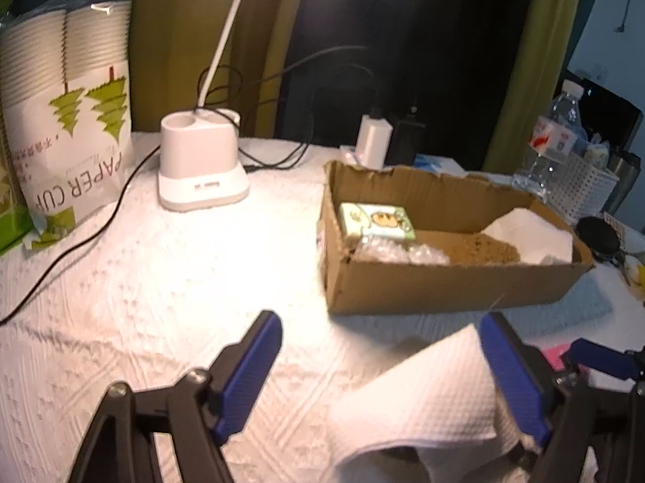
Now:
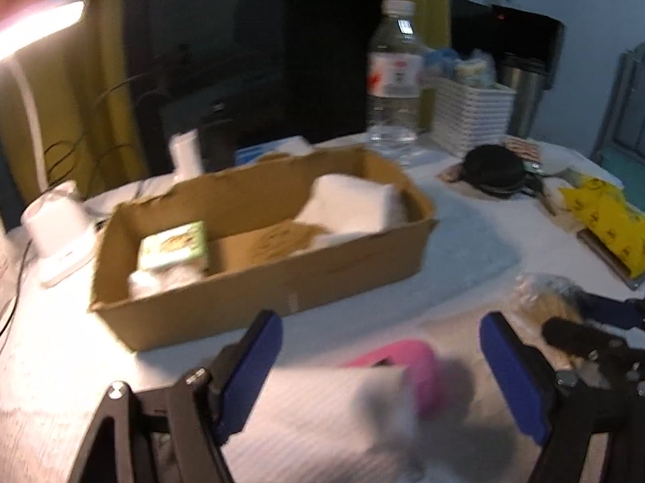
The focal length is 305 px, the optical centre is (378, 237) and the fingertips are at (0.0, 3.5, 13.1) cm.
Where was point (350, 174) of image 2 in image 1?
[536, 213]
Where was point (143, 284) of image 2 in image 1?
[381, 248]
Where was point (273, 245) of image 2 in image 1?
[483, 251]
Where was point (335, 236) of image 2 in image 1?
[536, 257]
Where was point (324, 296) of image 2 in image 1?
[511, 301]
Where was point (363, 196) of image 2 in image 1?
[555, 234]
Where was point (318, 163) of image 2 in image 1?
[504, 195]
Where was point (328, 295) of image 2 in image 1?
[515, 301]
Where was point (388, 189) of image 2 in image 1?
[568, 234]
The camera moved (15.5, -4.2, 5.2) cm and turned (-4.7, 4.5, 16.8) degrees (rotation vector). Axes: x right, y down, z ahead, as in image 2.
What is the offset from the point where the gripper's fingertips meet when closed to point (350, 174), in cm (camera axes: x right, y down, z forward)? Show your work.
Match in image 1: (536, 213)
Lens distortion: too large to triangulate
Estimated depth ≈ 30.7 cm
Right of the camera ≈ -2.8 cm
Down from the camera ≈ -6.5 cm
Offset = (right, down, depth) - fingertips = (-2.8, -6.5, 30.7) - (0.0, 3.5, 13.1) = (-2.8, -10.0, 17.6) cm
Would closing now pinch that exact spot? no
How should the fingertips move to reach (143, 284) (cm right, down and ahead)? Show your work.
Match in image 1: (381, 248)
Lens distortion: too large to triangulate
Estimated depth ≈ 16.8 cm
Right of the camera ≈ -16.7 cm
Down from the camera ≈ 3.4 cm
Offset = (right, down, depth) - fingertips = (-16.7, 3.4, 16.8) - (0.0, 3.5, 13.1) = (-16.7, -0.1, 3.7) cm
Would closing now pinch that exact spot? no
